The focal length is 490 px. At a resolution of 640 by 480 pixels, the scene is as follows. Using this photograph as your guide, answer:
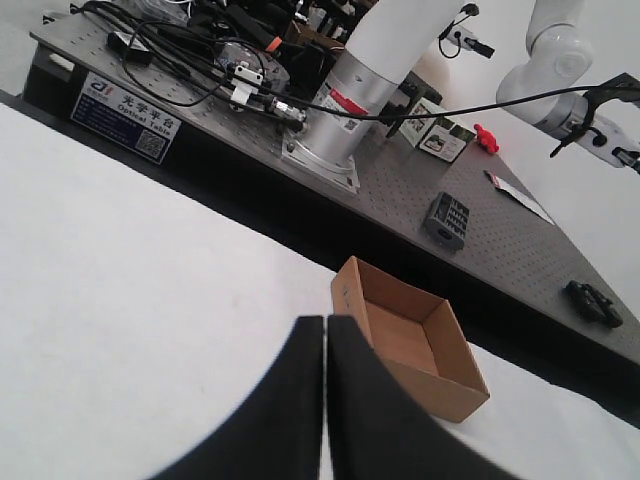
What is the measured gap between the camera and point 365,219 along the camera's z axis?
2.209ft

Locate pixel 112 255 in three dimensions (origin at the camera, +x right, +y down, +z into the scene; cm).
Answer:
(-18.0, 3.2, 43.0)

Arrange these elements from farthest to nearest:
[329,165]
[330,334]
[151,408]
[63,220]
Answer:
[329,165] → [63,220] → [151,408] → [330,334]

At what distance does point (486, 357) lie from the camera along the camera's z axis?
0.655m

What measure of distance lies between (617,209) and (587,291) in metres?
0.418

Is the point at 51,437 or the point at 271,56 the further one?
the point at 271,56

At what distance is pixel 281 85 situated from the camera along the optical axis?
2.437ft

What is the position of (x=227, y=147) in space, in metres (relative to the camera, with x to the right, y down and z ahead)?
(-0.117, -0.090, 0.622)

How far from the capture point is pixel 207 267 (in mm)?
488

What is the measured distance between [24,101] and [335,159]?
15.27 inches

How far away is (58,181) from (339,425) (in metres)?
0.459

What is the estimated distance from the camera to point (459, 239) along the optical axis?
75.1 centimetres

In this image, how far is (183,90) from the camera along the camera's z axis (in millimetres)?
656

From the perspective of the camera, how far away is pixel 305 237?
683 mm

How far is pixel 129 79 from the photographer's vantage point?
1.963 ft

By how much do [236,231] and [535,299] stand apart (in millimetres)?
499

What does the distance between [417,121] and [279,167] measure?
57.4cm

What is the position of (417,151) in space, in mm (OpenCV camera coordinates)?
(218, -152, 1111)

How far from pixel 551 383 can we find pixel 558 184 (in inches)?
32.40

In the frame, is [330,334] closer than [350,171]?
Yes

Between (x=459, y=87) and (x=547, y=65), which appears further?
(x=459, y=87)

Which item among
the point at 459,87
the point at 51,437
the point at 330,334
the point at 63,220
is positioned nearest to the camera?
the point at 330,334

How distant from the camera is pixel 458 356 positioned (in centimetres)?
55.0
